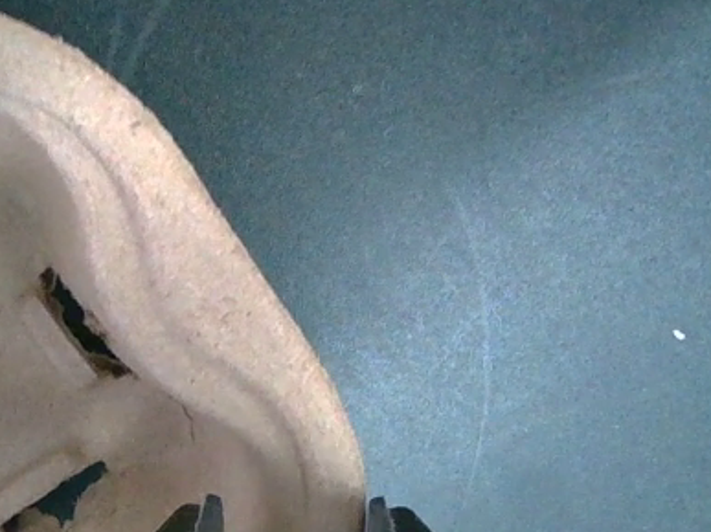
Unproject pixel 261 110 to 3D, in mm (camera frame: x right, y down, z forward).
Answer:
(-17, -27, 128)

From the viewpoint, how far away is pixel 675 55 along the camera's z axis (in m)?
0.146

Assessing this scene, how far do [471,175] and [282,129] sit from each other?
3.7 centimetres

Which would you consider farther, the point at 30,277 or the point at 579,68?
the point at 579,68

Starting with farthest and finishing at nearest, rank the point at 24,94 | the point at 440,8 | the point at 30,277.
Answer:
the point at 440,8 → the point at 30,277 → the point at 24,94

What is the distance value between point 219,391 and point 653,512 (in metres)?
0.118

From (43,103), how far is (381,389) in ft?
0.288

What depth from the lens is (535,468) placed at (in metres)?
0.152

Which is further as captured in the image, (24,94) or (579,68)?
(579,68)

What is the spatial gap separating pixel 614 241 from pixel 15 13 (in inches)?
4.66

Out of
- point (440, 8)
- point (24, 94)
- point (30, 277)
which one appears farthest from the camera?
point (440, 8)

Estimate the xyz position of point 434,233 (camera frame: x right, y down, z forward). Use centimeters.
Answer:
(1.5, -0.6, 13.9)

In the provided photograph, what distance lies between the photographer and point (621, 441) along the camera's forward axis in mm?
156

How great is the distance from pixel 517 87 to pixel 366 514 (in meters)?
0.085

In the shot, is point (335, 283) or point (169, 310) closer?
point (169, 310)

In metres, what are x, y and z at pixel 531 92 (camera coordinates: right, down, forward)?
(0.033, -0.032, 0.140)

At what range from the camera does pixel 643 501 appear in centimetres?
15.9

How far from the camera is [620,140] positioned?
0.145m

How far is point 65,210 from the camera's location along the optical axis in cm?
8.3

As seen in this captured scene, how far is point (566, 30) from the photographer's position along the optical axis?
140 millimetres

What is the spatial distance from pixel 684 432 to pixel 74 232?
0.440 ft

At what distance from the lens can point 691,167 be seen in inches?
5.91

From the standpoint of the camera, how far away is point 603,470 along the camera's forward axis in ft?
0.511
